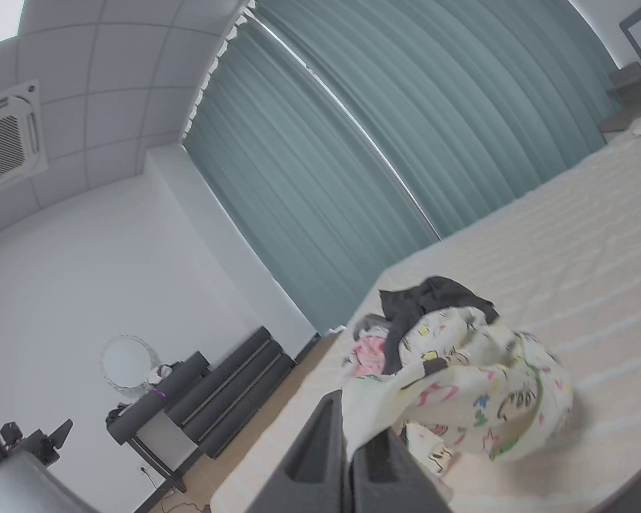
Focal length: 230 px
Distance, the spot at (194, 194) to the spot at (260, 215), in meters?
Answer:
0.847 m
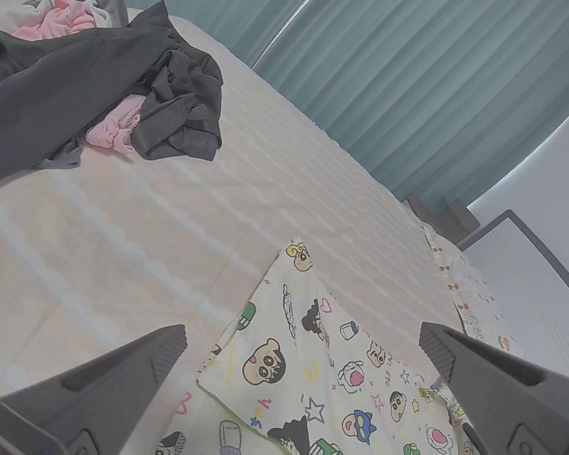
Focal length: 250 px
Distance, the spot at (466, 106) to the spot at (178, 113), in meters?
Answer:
1.553 m
